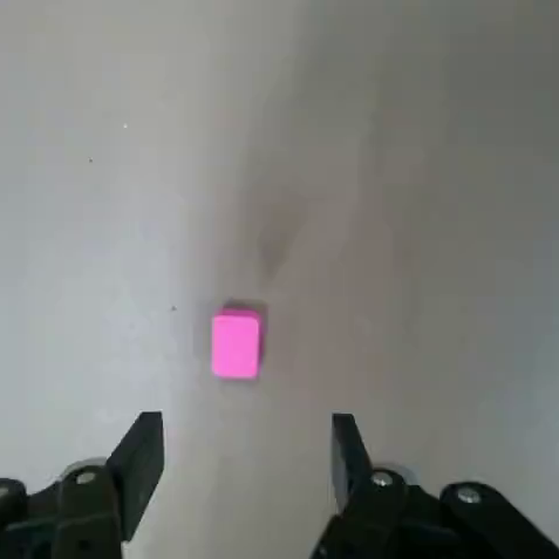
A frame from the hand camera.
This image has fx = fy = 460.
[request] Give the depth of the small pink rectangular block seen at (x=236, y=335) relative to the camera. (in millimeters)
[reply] 226 mm from the camera.
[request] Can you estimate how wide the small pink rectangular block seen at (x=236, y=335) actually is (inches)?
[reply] Close to 1 in.
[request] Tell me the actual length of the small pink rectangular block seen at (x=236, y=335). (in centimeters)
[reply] Around 4 cm long.
